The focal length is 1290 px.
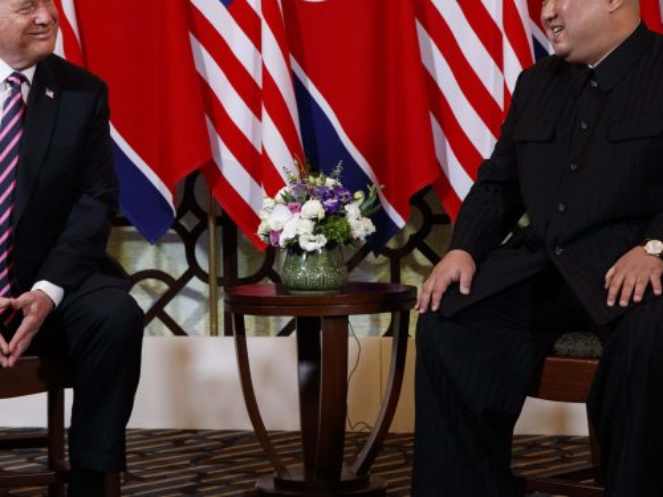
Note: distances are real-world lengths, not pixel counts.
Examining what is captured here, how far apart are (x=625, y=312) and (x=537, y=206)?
39 centimetres

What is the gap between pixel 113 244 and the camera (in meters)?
4.64

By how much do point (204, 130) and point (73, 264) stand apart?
4.00 ft

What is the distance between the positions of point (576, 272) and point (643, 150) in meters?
0.30

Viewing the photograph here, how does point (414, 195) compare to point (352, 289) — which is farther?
point (414, 195)

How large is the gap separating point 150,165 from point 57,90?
1043 mm

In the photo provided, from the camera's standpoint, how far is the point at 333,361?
10.6ft

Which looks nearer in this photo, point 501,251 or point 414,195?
point 501,251

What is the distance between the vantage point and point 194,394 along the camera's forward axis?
4.37 meters

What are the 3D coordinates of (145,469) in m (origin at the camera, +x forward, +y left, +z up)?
(3.71, 0.54, -0.64)

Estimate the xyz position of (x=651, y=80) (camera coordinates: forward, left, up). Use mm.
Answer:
(2798, -698, 367)

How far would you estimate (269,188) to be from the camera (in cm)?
400

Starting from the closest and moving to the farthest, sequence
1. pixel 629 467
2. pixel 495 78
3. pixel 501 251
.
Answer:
1. pixel 629 467
2. pixel 501 251
3. pixel 495 78

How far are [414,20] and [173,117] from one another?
81 centimetres

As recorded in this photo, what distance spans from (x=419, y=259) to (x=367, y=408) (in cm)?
56

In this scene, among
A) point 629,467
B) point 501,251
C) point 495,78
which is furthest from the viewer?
point 495,78

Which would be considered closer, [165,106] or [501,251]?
[501,251]

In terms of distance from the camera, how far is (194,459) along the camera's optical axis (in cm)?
387

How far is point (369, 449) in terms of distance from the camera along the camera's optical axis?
11.2 feet

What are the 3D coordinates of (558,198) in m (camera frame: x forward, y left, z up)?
(2.81, -0.50, 0.11)

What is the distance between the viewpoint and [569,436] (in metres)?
4.11

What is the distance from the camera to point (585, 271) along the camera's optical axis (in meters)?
2.68

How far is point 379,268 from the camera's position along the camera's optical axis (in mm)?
4495
